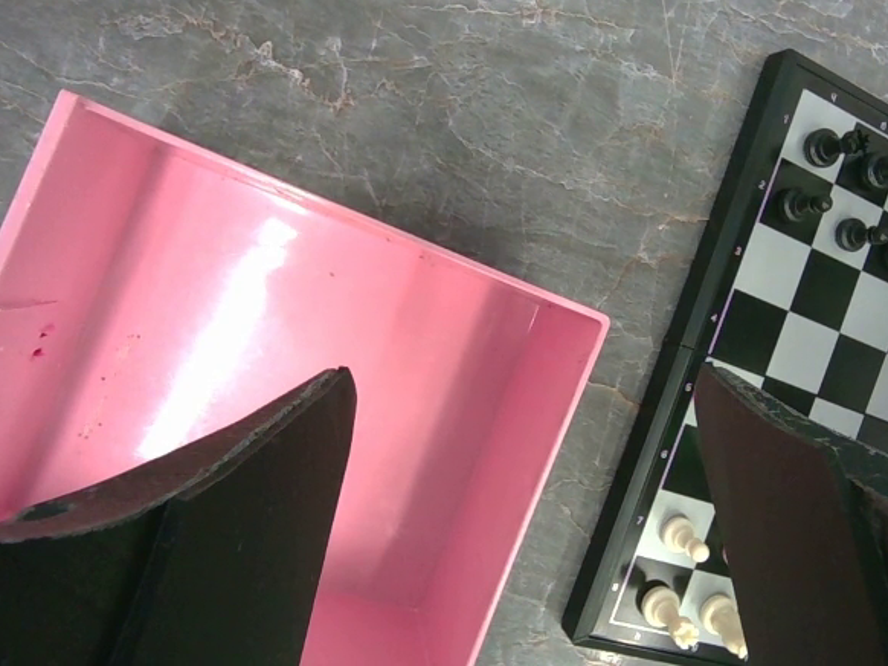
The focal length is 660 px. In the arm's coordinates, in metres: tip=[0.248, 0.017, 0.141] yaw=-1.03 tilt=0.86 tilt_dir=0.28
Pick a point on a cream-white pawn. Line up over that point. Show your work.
Cream-white pawn: pixel (662, 616)
Spot straight below the gripper: (436, 327)
Error right in the picture ≈ 0.096 m
Error up in the picture ≈ -0.131 m
Picture right, in the arm's axes = (cos(yaw), sin(yaw)) = (cos(-1.03), sin(-1.03)) = (0.515, -0.857)
Picture up, in the arm's axes = (-sin(yaw), cos(yaw)) = (0.857, 0.515)
Move = error right · picture right + error up · picture up = 0.096 · (0.515, -0.857) + (-0.131) · (0.857, 0.515) = (-0.063, -0.150) m
Target = tip + move = (0.248, 0.017) + (-0.063, -0.150) = (0.185, -0.133) m
Distance to move = √((-0.063)² + (-0.150)²) = 0.163 m
Lined up before moving (within 0.02 m)? 0.163 ≥ 0.02, so no
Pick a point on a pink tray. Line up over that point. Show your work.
Pink tray: pixel (186, 284)
Spot straight below the gripper: (436, 327)
Error right in the picture ≈ -0.094 m
Error up in the picture ≈ 0.019 m
Picture right, in the arm's axes = (cos(yaw), sin(yaw)) = (cos(-1.03), sin(-1.03)) = (0.515, -0.857)
Picture up, in the arm's axes = (-sin(yaw), cos(yaw)) = (0.857, 0.515)
Move = error right · picture right + error up · picture up = -0.094 · (0.515, -0.857) + 0.019 · (0.857, 0.515) = (-0.032, 0.090) m
Target = tip + move = (0.248, 0.017) + (-0.032, 0.090) = (0.216, 0.107) m
Distance to move = √((-0.032)² + 0.090²) = 0.096 m
Lined up before moving (within 0.02 m)? 0.096 ≥ 0.02, so no
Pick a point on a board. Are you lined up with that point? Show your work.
Board: pixel (884, 356)
Spot straight below the gripper: (436, 327)
Error right in the picture ≈ 0.218 m
Error up in the picture ≈ -0.020 m
Picture right, in the arm's axes = (cos(yaw), sin(yaw)) = (cos(-1.03), sin(-1.03)) = (0.515, -0.857)
Picture up, in the arm's axes = (-sin(yaw), cos(yaw)) = (0.857, 0.515)
Move = error right · picture right + error up · picture up = 0.218 · (0.515, -0.857) + (-0.020) · (0.857, 0.515) = (0.095, -0.197) m
Target = tip + move = (0.248, 0.017) + (0.095, -0.197) = (0.343, -0.180) m
Distance to move = √(0.095² + (-0.197)²) = 0.219 m
Lined up (within 0.02 m)? 0.219 ≥ 0.02, so no
